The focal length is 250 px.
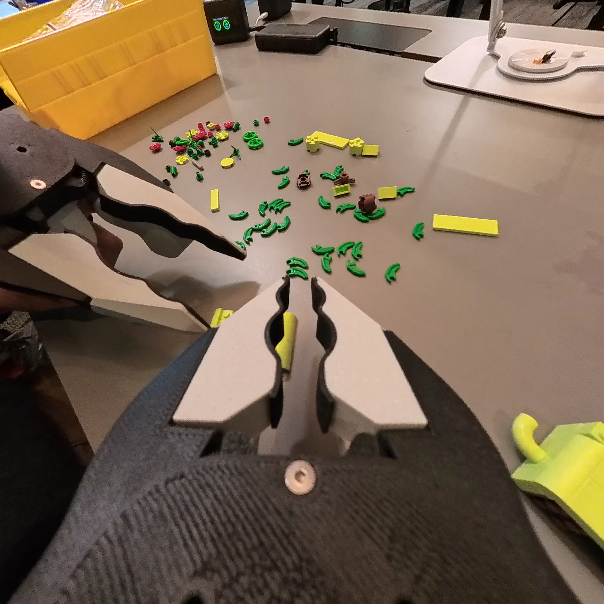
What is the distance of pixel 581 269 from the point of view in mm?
182

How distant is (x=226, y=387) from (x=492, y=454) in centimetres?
6.7

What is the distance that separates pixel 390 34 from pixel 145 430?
658mm

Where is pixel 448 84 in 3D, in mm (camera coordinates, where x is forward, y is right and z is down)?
(329, 190, -283)

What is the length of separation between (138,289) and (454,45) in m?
0.571

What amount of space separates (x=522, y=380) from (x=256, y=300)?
0.534 ft

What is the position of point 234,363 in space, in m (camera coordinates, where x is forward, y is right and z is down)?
(0.080, -0.021, 0.019)

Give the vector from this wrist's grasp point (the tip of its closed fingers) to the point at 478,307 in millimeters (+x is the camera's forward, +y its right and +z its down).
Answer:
(24, 123, 18)

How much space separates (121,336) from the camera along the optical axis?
199 millimetres

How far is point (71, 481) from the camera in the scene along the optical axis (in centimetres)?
15.4

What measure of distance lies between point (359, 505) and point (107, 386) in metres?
0.200

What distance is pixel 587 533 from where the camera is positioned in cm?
10.2

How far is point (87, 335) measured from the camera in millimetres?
202

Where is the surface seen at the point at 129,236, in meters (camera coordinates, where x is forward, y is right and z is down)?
(0.258, -0.175, -0.066)

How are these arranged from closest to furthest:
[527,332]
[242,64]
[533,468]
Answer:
1. [533,468]
2. [527,332]
3. [242,64]

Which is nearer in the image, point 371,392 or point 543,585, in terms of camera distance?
point 543,585

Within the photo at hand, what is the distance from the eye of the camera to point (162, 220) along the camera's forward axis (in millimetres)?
175

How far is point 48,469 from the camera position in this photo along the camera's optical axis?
0.496 feet

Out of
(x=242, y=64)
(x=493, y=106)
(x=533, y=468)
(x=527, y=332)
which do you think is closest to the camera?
(x=533, y=468)

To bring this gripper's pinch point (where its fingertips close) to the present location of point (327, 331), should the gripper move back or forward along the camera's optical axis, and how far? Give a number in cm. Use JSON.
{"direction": "back", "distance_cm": 5.1}

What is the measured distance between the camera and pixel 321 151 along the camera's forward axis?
0.963 ft

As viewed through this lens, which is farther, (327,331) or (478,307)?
(478,307)

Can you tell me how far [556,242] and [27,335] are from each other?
0.458 m

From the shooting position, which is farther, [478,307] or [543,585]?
[478,307]

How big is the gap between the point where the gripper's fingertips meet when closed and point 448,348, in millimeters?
106

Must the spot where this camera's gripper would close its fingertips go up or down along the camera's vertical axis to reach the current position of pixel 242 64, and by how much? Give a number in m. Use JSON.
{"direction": "up", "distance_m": 0.415}

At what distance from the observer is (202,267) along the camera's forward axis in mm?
225
